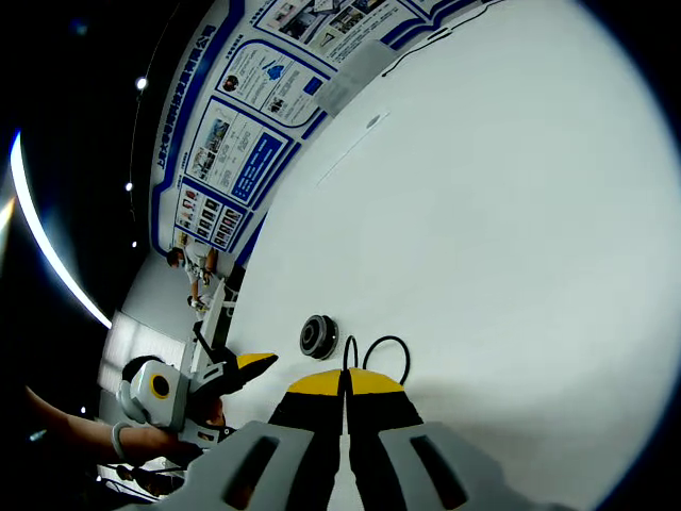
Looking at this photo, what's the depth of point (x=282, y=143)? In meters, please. 2.028 meters from the camera.
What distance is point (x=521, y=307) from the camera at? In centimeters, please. I'd estimate 9.0 centimeters.
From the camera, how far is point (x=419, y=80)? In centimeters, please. About 33.7 centimeters.
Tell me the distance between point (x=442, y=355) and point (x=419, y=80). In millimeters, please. Looks like 500 millimeters.
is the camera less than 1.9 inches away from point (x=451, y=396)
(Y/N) N
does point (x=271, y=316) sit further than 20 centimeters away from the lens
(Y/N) Y
